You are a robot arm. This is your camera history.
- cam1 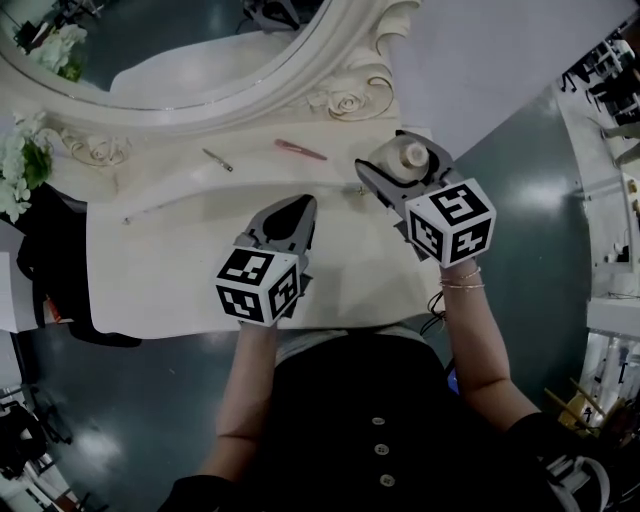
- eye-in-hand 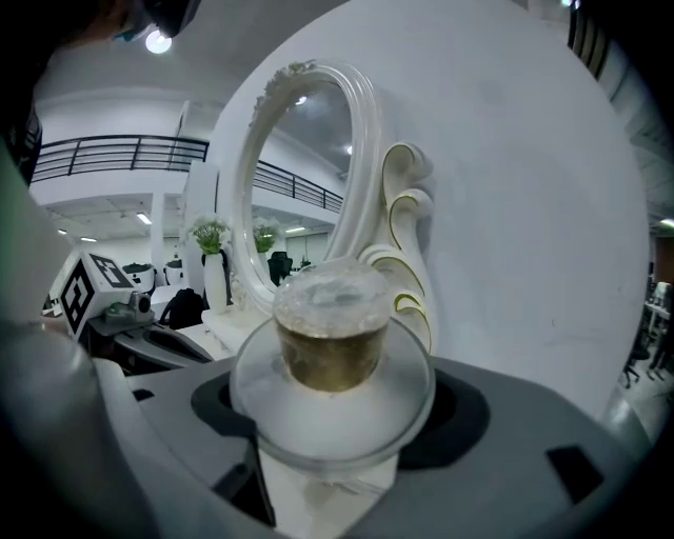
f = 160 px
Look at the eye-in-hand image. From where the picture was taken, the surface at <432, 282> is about 19.5 cm away.
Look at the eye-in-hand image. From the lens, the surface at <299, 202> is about 300.7 cm away.
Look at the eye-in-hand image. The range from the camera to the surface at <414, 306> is 16.6 cm.
